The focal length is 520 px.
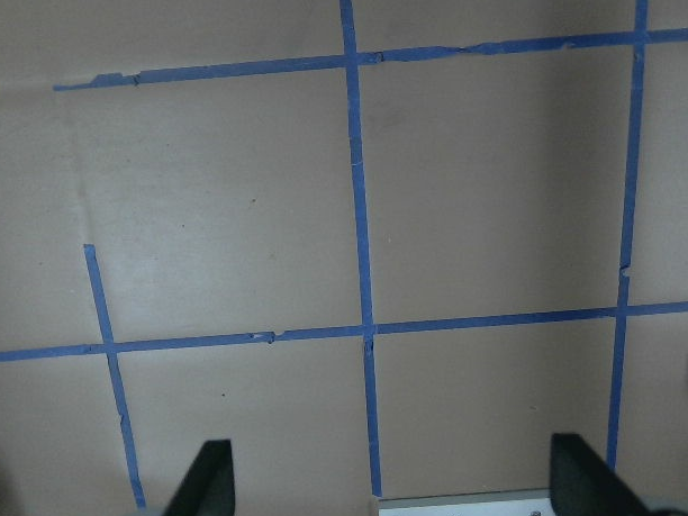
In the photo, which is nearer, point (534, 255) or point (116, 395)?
point (534, 255)

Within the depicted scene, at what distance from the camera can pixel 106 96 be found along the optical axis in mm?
442

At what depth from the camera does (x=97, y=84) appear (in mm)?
439

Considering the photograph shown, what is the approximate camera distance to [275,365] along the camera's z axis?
0.511 m

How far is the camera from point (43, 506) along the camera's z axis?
554 mm

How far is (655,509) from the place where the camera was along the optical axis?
56.0cm

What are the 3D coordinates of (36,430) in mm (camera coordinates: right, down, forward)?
(-312, 174, 528)

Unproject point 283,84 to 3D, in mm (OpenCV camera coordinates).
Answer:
(-50, -145, 438)

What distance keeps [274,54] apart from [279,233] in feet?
0.496

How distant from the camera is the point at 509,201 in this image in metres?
0.466

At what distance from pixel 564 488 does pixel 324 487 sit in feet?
1.511

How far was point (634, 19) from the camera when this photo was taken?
1.388 ft

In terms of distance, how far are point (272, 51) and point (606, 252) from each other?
1.137 feet

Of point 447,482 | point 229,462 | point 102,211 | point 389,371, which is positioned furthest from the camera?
point 447,482

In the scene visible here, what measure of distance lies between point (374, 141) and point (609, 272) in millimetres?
252

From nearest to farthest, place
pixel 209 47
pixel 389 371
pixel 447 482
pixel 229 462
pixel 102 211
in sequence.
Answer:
pixel 229 462
pixel 209 47
pixel 102 211
pixel 389 371
pixel 447 482

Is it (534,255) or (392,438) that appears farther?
(392,438)

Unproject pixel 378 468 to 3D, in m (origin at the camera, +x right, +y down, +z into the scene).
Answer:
(0.036, 0.220, 0.543)

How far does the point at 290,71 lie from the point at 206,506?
38.1cm

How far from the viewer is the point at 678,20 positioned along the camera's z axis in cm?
42.3

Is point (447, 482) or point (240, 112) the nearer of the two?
point (240, 112)

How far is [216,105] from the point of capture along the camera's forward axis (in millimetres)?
443

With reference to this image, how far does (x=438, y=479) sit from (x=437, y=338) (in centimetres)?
16.2
